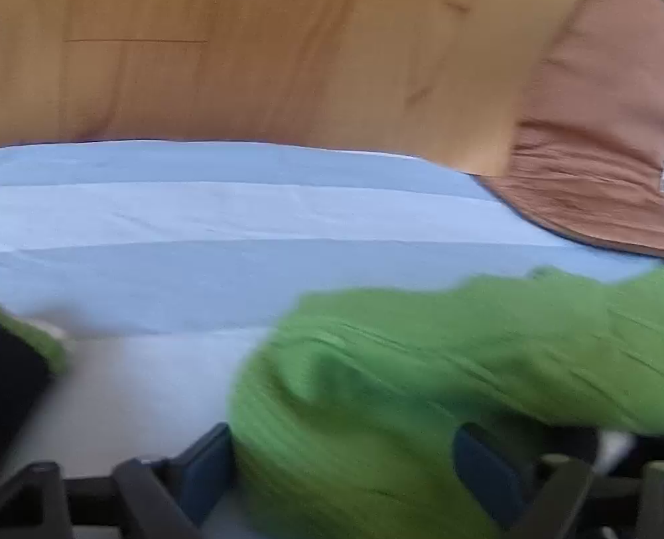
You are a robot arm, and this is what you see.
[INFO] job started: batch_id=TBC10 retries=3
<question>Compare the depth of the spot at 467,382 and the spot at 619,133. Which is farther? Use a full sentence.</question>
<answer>Of the spot at 467,382 and the spot at 619,133, the one sitting further away is the spot at 619,133.</answer>
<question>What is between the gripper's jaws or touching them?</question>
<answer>A bunched-up piece of green fabric is between the gripper's jaws.</answer>
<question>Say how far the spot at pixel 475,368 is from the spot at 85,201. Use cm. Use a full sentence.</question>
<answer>The straight-line distance between the spot at pixel 475,368 and the spot at 85,201 is 20.6 cm.</answer>
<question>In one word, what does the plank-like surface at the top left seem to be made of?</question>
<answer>Wood</answer>
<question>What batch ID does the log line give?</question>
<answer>TBC10</answer>
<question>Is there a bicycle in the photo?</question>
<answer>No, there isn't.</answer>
